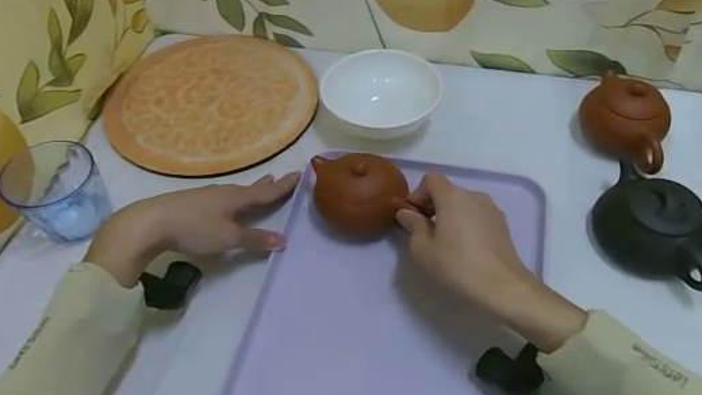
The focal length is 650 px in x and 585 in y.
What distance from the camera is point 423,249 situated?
46.3cm

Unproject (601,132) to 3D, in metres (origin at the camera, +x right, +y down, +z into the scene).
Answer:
(0.228, -0.066, 0.578)

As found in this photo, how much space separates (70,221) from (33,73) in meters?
0.140

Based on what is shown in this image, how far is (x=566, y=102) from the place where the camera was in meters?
0.633

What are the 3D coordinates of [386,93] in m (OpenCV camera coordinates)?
(0.033, -0.108, 0.595)

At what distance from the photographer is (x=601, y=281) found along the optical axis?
517 mm

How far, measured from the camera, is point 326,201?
0.538m

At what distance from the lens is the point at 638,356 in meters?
0.377

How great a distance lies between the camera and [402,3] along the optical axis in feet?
1.979

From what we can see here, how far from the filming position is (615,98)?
1.841 feet

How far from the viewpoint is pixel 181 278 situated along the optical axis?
501 millimetres

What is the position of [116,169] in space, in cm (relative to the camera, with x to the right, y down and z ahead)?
(-21.6, -3.0, 60.7)

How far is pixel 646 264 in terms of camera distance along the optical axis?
1.669 ft
